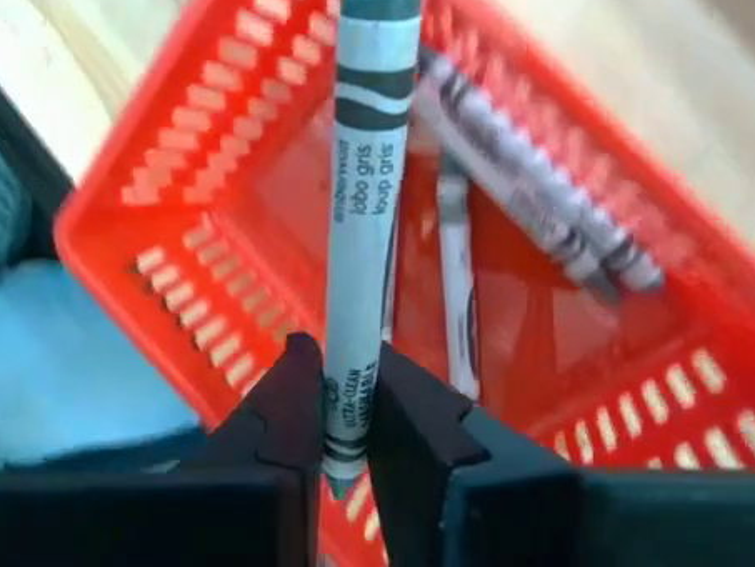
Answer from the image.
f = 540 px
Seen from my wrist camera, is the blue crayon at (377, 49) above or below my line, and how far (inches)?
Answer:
A correction of 2.2 in up.
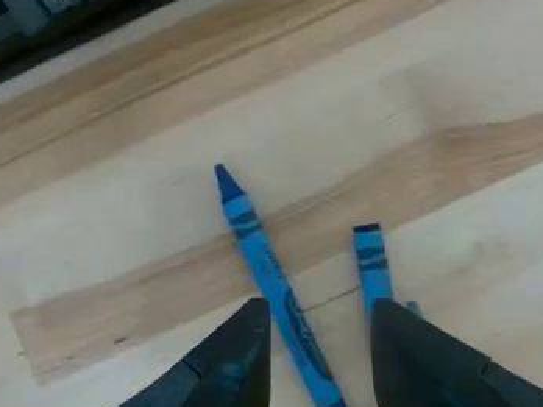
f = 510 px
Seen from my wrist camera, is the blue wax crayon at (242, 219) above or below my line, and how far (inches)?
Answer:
A correction of 0.4 in up.
